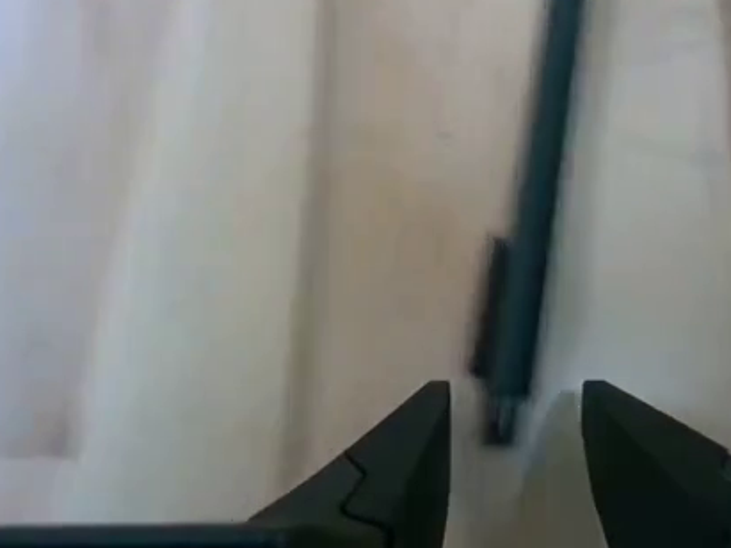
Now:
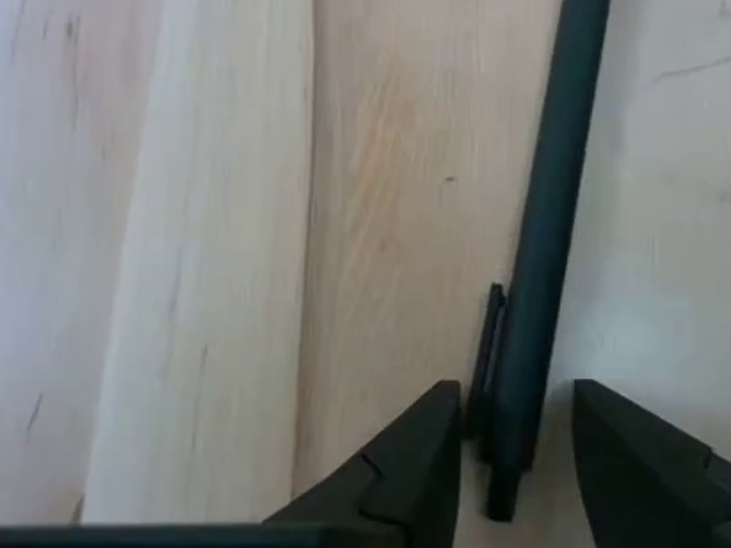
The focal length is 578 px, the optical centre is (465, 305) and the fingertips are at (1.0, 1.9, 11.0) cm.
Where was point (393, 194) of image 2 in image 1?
[391, 151]
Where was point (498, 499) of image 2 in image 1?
[495, 424]
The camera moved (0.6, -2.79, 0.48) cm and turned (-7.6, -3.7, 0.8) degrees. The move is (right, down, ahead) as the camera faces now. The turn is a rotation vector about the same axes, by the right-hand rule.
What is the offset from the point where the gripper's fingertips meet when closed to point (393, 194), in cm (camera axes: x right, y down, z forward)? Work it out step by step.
Same point in image 1: (391, 151)
Lens distortion: small
With the camera's turn undone = (391, 151) rotated by (7.6, 3.7, -0.8) degrees = (423, 68)
Disparity in y = 68 - 194 = -126 px
Pixels from centre = 68 - 305 = -237 px
Depth = (focal length · move down - pixels from centre · move ahead) / disparity = (578 · (-2.79) - (-237) · 0.48) / (-126) = (-1612.62 - (-113.76)) / (-126) = -1498.86 / (-126) = 11.9 cm
Right of the camera = (x - centre x) · depth / focal length = (393 - 465) · 11.9 / 578 = -1.5 cm
Down from the camera = (y - centre y) · depth / focal length = (194 - 305) · 11.9 / 578 = -2.3 cm
From the fingertips = (right, down, depth) - fingertips = (-1.5, -2.3, 11.9) - (1.0, 1.9, 11.0) = (-2.5, -4.2, 0.9) cm
Is that point where the fingertips would close? no
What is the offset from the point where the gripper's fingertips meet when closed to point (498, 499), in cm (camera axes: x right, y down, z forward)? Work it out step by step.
Same point in image 1: (495, 424)
Lens distortion: small
With the camera's turn undone = (495, 424) rotated by (7.6, 3.7, -0.8) degrees = (533, 345)
Disparity in y = 345 - 499 = -154 px
Pixels from centre = 345 - 305 = 40 px
Depth = (focal length · move down - pixels from centre · move ahead) / disparity = (578 · (-2.79) - 40 · 0.48) / (-154) = (-1612.62 - 19.2) / (-154) = -1631.82 / (-154) = 10.6 cm
Right of the camera = (x - centre x) · depth / focal length = (498 - 465) · 10.6 / 578 = 0.6 cm
Down from the camera = (y - centre y) · depth / focal length = (499 - 305) · 10.6 / 578 = 3.6 cm
From the fingertips = (right, down, depth) - fingertips = (0.6, 3.6, 10.6) - (1.0, 1.9, 11.0) = (-0.4, 1.7, -0.4) cm
Is that point where the fingertips would close? maybe
